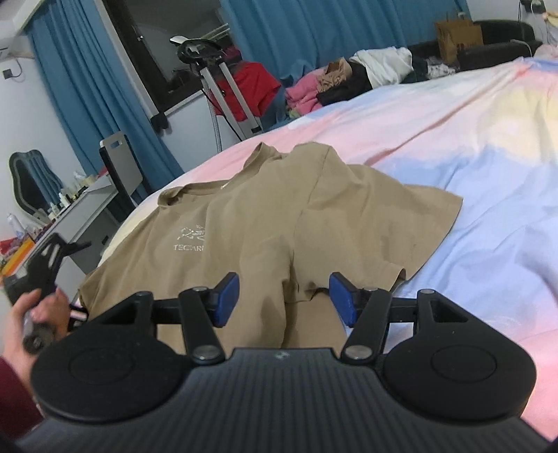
### So how far away from us is the surface at (233, 16) in this picture? Tell me briefly.
Depth: 113.4 centimeters.

### Is the surface at (117, 85) out past 60 centimeters from the camera? Reply YES or NO.
YES

### Compute the depth of the surface at (425, 252) in camera coordinates. Tell me briefly.
20.1 centimeters or so.

### What is the depth value of the surface at (86, 126)? Answer in a sentence.
That's 142.9 centimeters.

### Estimate depth: the surface at (131, 144). Tell me briefly.
151.6 centimeters or so.

### What's the z-distance of the surface at (359, 212) from the camera? Tell me briefly.
Somewhere near 25.5 centimeters.

### The surface at (386, 16) — depth? Tell me briefly.
Estimated at 116.1 centimeters.

